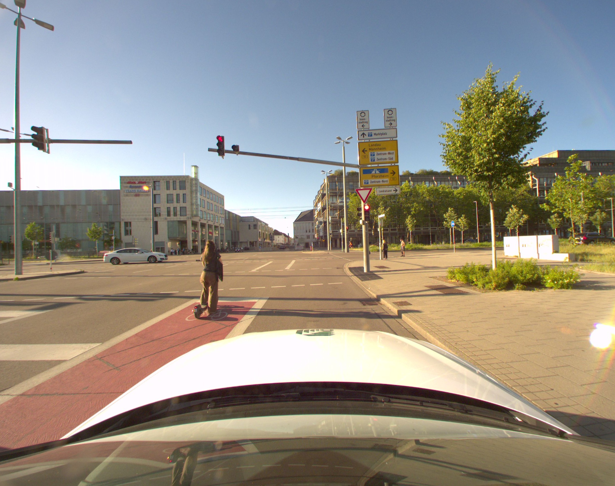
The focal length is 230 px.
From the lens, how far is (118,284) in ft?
30.0

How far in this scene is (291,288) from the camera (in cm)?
764

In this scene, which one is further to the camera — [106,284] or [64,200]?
[64,200]

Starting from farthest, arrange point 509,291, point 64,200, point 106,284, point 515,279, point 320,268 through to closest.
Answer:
1. point 64,200
2. point 320,268
3. point 106,284
4. point 515,279
5. point 509,291

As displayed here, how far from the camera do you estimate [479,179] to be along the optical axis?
737 cm

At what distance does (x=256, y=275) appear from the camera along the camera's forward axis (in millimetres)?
10886

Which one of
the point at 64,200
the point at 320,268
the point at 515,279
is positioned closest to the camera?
the point at 515,279

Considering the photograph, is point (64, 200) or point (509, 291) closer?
point (509, 291)

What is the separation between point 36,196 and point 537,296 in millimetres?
93248

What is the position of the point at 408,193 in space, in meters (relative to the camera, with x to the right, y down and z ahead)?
(23.69, -11.49, 56.14)

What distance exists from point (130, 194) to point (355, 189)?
70649 millimetres

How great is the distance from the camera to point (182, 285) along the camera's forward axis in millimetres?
8639

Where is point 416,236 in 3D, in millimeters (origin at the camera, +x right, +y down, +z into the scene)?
(33550, -1698, 74054)

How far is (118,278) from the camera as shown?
35.9 feet

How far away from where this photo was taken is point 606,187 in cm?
6140

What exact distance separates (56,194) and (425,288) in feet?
288

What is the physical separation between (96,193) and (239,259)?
62.4 metres

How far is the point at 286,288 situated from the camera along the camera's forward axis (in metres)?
7.71

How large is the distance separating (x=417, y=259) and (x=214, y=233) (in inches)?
2874

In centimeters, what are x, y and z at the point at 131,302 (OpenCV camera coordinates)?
(-487, 161, 621)

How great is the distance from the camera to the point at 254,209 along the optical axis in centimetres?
3394

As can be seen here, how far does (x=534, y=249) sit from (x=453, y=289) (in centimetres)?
1258
